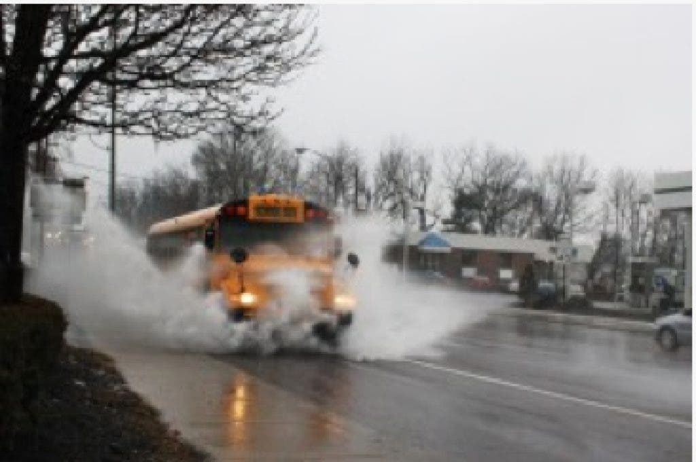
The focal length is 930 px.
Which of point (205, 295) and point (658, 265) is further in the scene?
point (658, 265)

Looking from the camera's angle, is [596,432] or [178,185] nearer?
[596,432]

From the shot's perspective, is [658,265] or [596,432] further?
[658,265]

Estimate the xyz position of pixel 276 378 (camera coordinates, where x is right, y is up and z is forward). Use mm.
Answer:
(-1064, -2194, 13734)

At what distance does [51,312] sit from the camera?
9.72 meters

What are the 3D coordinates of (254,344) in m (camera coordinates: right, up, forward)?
(-1.73, -2.09, 17.12)

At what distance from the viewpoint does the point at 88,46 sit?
1083 centimetres

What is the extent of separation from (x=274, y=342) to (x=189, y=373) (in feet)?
11.1

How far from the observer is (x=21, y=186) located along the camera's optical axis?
11.6 m

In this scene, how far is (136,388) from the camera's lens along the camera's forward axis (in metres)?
12.3

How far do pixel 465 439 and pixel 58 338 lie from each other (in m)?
4.30

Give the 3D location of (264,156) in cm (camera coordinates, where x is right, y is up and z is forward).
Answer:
(-538, 480, 5975)

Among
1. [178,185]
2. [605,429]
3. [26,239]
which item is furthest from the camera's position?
[178,185]

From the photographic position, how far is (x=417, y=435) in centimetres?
952

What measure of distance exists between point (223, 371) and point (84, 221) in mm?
29134

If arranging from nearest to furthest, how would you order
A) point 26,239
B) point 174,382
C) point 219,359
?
1. point 174,382
2. point 219,359
3. point 26,239

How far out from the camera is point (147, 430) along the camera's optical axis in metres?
8.95

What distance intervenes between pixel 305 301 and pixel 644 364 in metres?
7.03

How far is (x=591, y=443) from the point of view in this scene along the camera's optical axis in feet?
30.4

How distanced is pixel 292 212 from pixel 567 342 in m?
9.75

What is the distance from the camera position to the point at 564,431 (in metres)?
9.93

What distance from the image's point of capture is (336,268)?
684 inches

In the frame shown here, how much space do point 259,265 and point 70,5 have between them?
302 inches
